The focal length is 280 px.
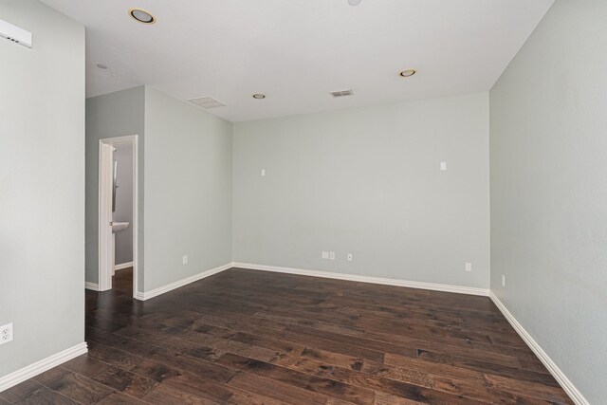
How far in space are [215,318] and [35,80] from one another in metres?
2.50

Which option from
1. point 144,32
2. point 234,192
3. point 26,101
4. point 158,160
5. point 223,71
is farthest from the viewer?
point 234,192

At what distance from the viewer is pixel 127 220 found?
551 cm

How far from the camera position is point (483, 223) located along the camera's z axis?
3.72 metres

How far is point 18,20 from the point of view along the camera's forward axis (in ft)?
6.29

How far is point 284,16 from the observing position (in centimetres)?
219

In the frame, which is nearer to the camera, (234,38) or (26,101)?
(26,101)

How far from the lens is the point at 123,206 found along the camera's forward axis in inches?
214

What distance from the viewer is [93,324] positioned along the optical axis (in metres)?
2.79

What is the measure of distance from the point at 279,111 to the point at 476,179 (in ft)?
9.92

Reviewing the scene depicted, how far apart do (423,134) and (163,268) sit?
4016 mm

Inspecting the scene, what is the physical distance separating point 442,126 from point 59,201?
4.28 m

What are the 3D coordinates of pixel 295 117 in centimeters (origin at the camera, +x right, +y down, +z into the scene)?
(-14, -143, 477)

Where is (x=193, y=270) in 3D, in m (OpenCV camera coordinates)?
(-1.68, 1.04, 4.31)

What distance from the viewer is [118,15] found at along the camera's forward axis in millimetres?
2195

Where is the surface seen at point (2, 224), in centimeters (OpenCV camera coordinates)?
(-196, 14, 185)

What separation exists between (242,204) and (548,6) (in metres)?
4.50

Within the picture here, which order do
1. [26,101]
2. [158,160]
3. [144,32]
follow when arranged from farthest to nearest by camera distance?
1. [158,160]
2. [144,32]
3. [26,101]

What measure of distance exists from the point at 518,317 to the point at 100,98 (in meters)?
5.46

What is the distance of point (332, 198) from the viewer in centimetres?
454

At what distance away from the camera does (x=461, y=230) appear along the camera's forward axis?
3.83 meters

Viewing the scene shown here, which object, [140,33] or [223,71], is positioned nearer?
[140,33]

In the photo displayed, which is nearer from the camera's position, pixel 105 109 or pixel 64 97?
pixel 64 97
